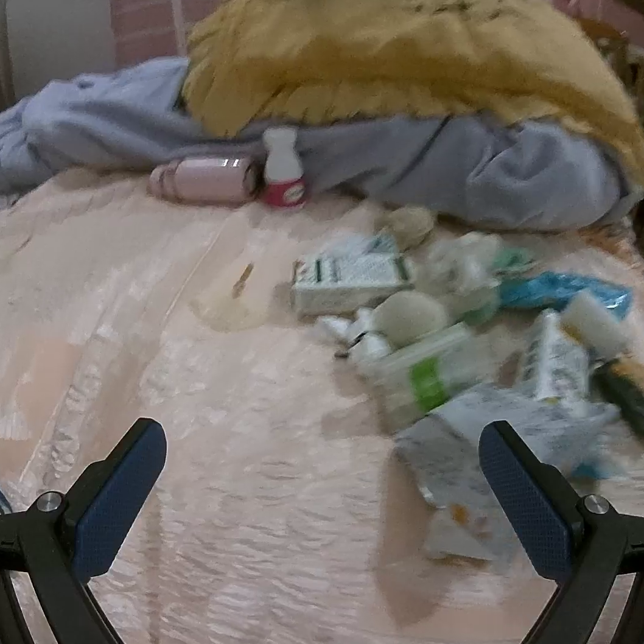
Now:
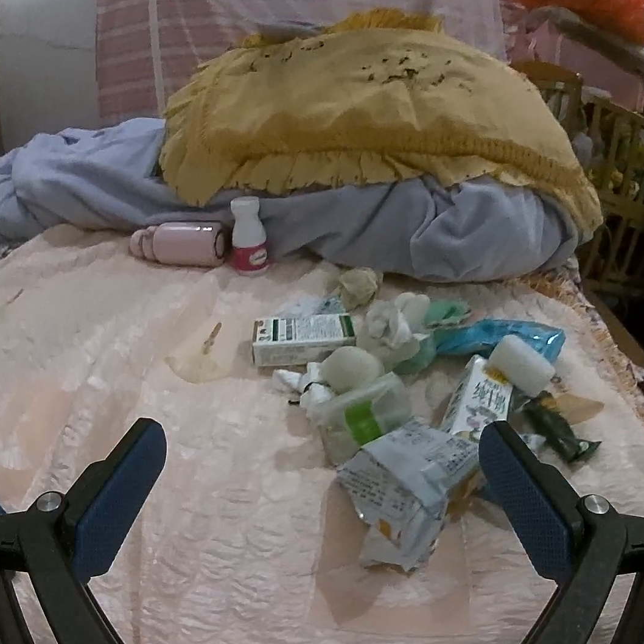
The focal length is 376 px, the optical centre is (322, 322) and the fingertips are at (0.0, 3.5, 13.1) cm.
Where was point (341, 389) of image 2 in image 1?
[401, 342]
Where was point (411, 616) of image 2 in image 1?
[482, 618]
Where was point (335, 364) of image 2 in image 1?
[392, 311]
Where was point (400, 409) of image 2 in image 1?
[467, 368]
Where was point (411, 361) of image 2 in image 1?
[476, 312]
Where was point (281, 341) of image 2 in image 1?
[326, 284]
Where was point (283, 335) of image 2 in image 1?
[328, 277]
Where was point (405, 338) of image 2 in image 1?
[475, 284]
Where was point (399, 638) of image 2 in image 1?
out of view
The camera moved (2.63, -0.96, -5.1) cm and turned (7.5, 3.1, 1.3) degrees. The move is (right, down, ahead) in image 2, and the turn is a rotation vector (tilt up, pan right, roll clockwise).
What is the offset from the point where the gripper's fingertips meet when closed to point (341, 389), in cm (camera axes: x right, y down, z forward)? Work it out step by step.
Same point in image 1: (401, 342)
Lens distortion: small
Without the rotation = (401, 342) rotated by (-7.5, -3.1, -1.3) degrees = (382, 390)
Disparity in x = 382 - 341 = 41 px
Pixels from centre = 382 - 322 = 60 px
Depth = (focal length * move right - pixels from centre * move ahead) / disparity = (376 * 2.63 - 60 * (-5.1)) / 41 = (988.88 - (-306)) / 41 = 1294.88 / 41 = 31.6 cm
Right of the camera: about 1.6 cm
Down from the camera: about 5.8 cm
From the fingertips = (right, down, depth) - fingertips = (1.6, 5.8, 31.6) - (0.0, 3.5, 13.1) = (1.6, 2.3, 18.5) cm
Would the fingertips close on that exact spot? no
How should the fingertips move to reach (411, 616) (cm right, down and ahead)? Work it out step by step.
Same point in image 1: (482, 618)
Lens distortion: too large to triangulate
Depth: about 17.1 cm
Right of the camera: about 5.4 cm
Down from the camera: about 17.8 cm
From the fingertips = (right, down, depth) - fingertips = (5.4, 17.8, 17.1) - (0.0, 3.5, 13.1) = (5.4, 14.3, 4.0) cm
Would the fingertips close on that exact spot? no
